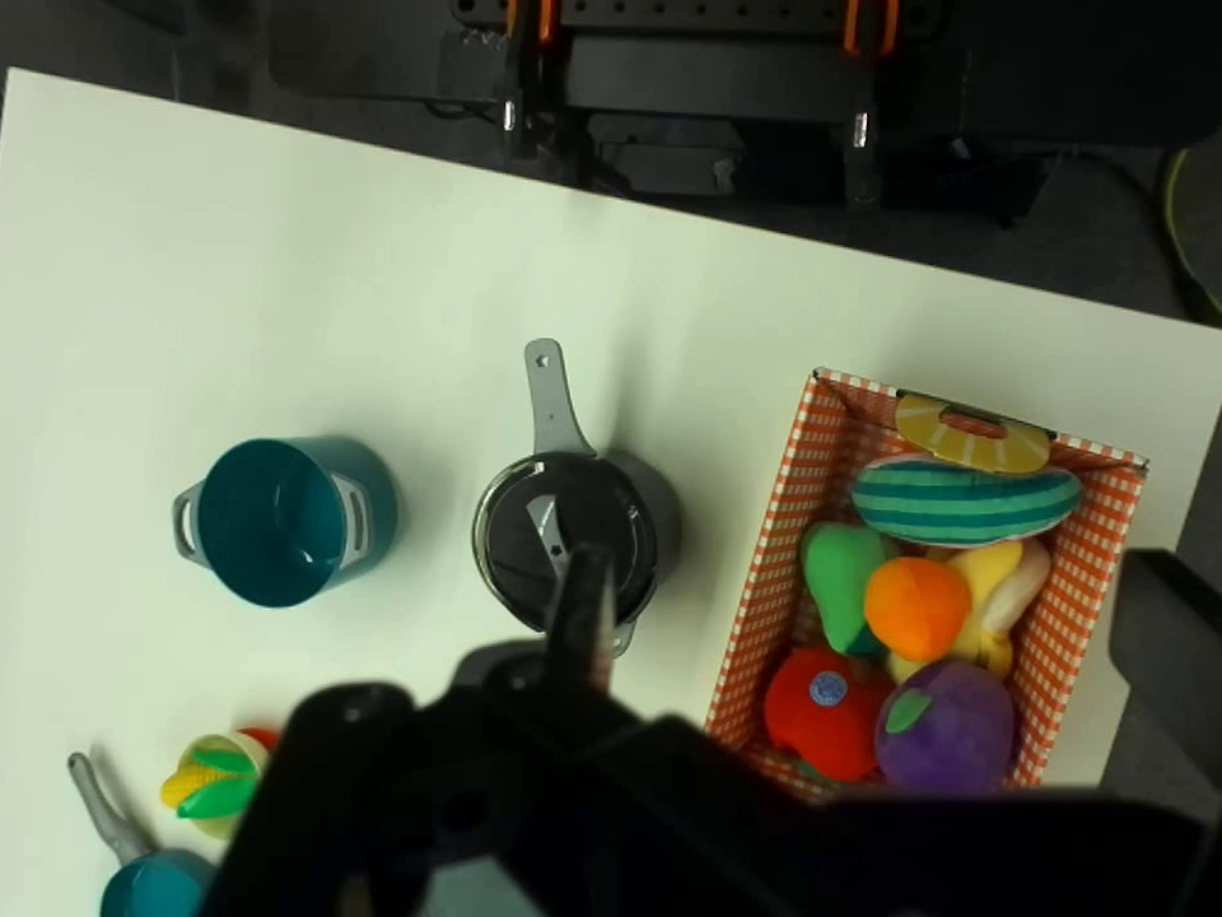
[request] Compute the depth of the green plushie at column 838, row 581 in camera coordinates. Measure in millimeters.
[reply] 550
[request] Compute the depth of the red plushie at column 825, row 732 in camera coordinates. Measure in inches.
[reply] 21.7
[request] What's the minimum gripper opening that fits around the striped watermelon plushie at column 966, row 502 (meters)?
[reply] 0.042
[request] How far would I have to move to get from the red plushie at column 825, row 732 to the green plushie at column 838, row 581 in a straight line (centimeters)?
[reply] 9.0
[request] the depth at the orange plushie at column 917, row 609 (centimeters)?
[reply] 50.6
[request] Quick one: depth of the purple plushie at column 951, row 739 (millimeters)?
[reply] 489
